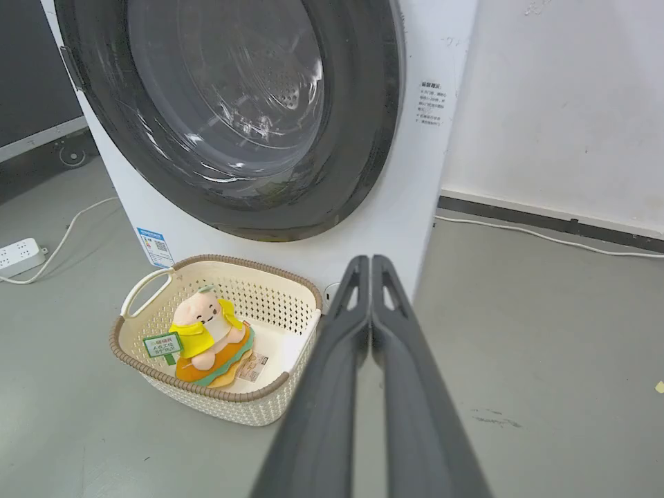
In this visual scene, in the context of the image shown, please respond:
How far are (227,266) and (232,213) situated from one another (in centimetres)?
14.1

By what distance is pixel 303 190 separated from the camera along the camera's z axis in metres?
0.486

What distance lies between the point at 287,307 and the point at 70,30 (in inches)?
20.23

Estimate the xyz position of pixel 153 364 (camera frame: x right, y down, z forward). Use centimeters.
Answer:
(-29.1, 18.8, 57.4)

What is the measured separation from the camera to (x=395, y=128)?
0.398m

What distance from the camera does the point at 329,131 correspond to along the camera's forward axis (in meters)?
0.421

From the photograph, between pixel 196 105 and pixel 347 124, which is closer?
pixel 347 124

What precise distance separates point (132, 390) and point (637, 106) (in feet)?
3.971

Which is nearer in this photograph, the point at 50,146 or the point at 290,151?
the point at 290,151

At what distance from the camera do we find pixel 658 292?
764 millimetres

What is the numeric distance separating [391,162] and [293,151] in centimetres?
15.9

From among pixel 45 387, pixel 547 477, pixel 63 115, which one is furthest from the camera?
pixel 63 115

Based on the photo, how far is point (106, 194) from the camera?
1.144 m

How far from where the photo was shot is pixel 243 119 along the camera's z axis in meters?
0.556

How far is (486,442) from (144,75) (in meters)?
0.798

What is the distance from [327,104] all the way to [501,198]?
0.738m

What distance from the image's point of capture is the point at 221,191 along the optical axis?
550 mm

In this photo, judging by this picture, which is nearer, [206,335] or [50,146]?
[206,335]

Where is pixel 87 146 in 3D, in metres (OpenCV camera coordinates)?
(-0.880, -0.368, 1.327)

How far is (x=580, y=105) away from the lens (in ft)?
2.506

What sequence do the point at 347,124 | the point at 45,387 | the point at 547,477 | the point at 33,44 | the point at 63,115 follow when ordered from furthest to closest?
the point at 63,115, the point at 33,44, the point at 45,387, the point at 547,477, the point at 347,124

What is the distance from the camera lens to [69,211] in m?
1.079

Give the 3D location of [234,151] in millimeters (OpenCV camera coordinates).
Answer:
(-155, -158, 580)
